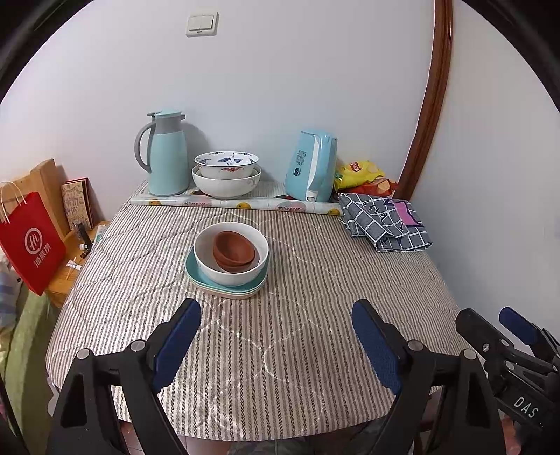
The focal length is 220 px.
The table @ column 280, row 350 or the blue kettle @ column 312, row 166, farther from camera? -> The blue kettle sits farther back.
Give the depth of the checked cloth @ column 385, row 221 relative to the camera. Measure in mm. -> Around 549 mm.
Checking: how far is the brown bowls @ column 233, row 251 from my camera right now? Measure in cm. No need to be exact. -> Around 37 cm.
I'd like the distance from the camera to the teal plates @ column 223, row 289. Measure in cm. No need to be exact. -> About 32 cm from the camera.
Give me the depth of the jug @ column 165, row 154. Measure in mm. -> Estimated at 486 mm.
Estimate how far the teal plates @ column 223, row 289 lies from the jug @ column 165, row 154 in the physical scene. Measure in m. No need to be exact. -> I get 0.41 m.
